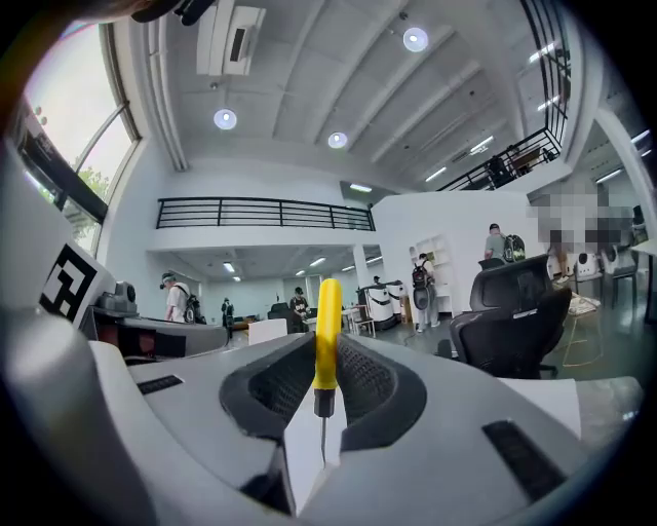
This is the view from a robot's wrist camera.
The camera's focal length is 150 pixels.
which farther the point at (450, 266) vs the point at (339, 218) = point at (339, 218)
estimated depth of the point at (252, 229) (meters) = 3.3
the point at (339, 218) to the point at (252, 229) dist (meters) = 2.6
